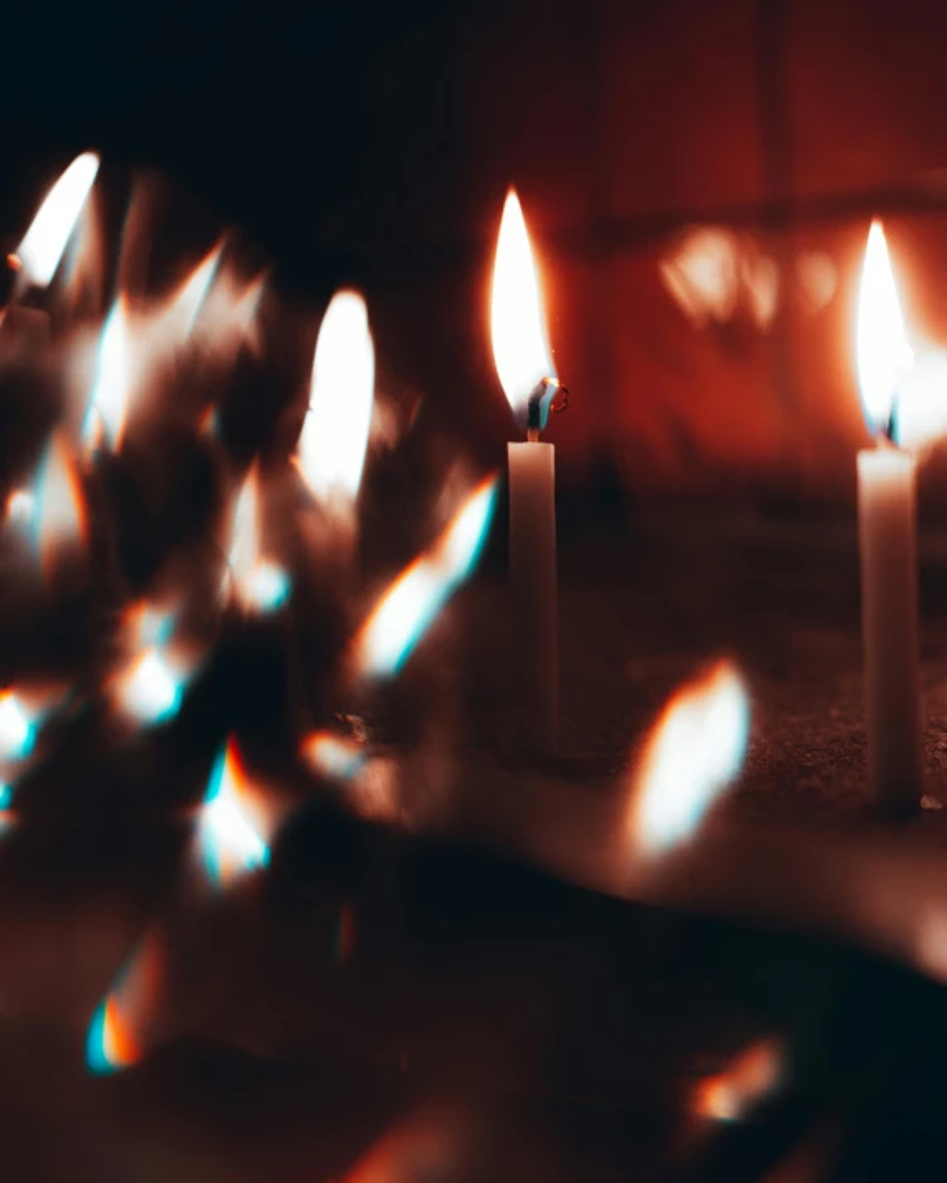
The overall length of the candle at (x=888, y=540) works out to 105 mm.
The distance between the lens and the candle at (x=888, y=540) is 329 mm.
